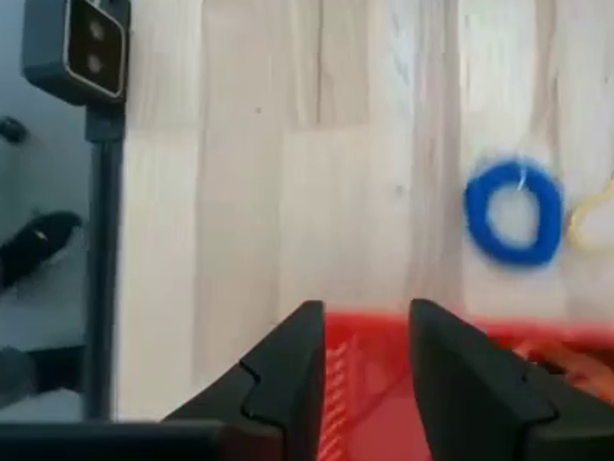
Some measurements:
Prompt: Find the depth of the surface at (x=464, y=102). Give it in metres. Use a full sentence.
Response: The estimated depth of the surface at (x=464, y=102) from the camera is 0.254 m.

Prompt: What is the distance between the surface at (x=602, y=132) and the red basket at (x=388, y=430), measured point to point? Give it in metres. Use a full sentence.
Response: Measured point to point, the surface at (x=602, y=132) and the red basket at (x=388, y=430) are 0.179 m apart.

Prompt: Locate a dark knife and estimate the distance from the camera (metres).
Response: There isn't a dark knife in this view.

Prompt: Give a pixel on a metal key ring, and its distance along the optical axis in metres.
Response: This image doesn't seem to have a metal key ring in it.

